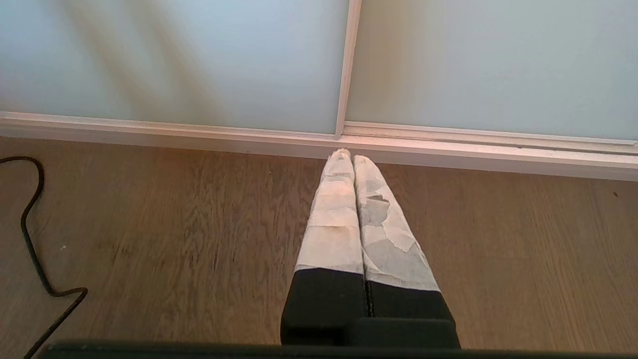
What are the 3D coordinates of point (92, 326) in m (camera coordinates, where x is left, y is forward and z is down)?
(0.445, 0.618, 0.282)

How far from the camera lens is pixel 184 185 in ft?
2.460

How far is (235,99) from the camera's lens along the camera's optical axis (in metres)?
0.646

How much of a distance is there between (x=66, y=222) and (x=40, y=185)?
0.408 feet

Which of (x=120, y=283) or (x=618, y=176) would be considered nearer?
(x=120, y=283)

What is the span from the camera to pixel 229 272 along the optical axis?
0.668 metres

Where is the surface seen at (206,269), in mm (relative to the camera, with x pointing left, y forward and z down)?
(240, 670, 185)

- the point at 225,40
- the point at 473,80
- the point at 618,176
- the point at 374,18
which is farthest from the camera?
the point at 618,176

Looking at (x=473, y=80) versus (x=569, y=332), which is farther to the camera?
(x=569, y=332)

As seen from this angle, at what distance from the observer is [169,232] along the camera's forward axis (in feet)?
2.300

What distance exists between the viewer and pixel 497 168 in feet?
2.557

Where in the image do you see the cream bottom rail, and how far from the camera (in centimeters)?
[448,150], 73.4 centimeters

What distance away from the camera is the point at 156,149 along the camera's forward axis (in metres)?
0.788

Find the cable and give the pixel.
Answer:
(27, 235)

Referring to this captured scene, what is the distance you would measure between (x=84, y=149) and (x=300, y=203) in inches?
21.72

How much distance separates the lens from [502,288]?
2.211ft

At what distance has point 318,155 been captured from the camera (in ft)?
2.558

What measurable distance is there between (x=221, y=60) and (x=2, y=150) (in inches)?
25.69

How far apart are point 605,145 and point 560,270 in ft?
1.012
